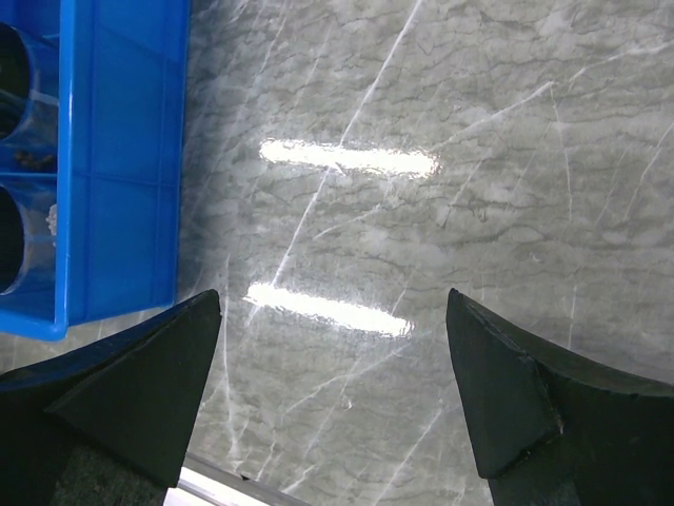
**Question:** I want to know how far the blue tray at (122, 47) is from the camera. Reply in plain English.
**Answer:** Somewhere near 0.231 m.

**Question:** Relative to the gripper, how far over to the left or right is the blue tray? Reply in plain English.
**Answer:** Should be 0.121 m to the left.

